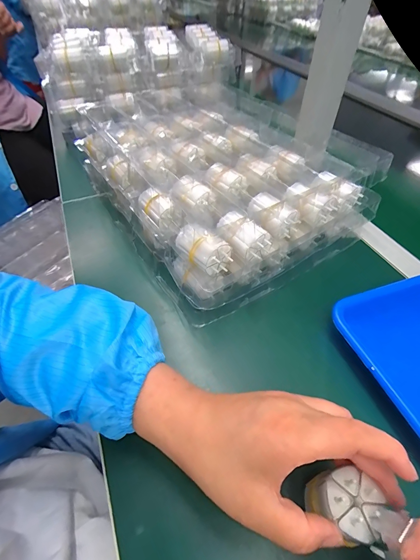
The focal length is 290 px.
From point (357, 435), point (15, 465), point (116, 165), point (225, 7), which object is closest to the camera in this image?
point (357, 435)

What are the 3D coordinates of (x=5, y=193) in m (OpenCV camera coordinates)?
(-0.707, -0.298, 1.001)

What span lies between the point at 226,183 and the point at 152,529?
36.4cm

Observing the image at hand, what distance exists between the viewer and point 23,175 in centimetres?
101.8

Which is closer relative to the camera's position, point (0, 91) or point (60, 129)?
point (60, 129)

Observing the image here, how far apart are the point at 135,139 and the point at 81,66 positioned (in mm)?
240

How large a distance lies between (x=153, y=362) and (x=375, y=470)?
17.1cm

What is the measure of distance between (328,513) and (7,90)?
4.207ft

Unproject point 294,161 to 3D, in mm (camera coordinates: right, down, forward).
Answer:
(124, -174, 427)

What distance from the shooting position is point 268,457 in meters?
0.169

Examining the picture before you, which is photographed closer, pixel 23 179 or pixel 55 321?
pixel 55 321

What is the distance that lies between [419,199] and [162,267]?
174.8 centimetres

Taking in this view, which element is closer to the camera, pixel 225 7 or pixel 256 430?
pixel 256 430

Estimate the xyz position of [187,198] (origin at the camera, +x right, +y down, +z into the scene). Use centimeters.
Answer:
(-2.8, -10.0, 35.9)

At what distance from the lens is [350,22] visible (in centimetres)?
36.6

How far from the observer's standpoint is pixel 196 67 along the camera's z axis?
63.3 cm

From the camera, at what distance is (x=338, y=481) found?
190 mm

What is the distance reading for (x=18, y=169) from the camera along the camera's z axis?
0.997m

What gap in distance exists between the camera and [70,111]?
60.9cm

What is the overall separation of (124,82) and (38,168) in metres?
0.591

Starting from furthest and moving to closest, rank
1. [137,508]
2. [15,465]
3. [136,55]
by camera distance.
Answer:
[136,55] → [15,465] → [137,508]

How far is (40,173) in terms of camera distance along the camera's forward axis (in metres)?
1.041

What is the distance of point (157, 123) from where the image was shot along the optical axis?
0.487 metres
